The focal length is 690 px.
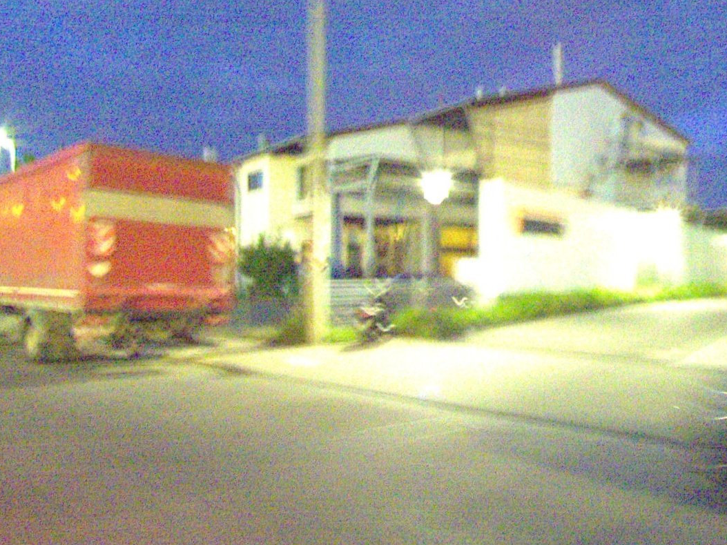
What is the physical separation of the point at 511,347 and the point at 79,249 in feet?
26.4

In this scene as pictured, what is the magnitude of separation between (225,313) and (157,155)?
289 cm

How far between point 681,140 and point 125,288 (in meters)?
42.7

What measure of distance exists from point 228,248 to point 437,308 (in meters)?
5.26

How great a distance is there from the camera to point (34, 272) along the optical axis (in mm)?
12800

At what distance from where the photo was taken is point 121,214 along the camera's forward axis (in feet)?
36.7

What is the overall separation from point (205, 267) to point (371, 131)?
88.6 feet

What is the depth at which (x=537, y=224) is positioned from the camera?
65.7 ft

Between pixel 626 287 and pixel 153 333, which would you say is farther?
pixel 626 287

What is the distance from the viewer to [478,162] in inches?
1423

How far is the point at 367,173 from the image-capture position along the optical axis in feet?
124

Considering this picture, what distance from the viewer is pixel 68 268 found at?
443 inches

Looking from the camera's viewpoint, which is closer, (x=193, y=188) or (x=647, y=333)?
(x=193, y=188)

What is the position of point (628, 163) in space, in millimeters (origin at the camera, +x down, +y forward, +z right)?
(-5959, 37294, 14833)

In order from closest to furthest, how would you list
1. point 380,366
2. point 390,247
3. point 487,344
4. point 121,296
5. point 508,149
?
point 121,296 → point 380,366 → point 487,344 → point 508,149 → point 390,247

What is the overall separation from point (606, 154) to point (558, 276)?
1976cm

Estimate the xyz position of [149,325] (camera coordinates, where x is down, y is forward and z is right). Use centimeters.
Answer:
(85, 1171, -348)

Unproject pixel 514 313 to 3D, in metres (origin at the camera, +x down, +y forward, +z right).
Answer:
(1.05, 17.87, 3.98)

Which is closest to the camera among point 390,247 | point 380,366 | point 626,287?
point 380,366

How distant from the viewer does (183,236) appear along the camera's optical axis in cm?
1189

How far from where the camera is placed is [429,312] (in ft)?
54.3

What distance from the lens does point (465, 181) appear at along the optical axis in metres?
41.5

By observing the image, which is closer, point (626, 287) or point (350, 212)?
point (626, 287)
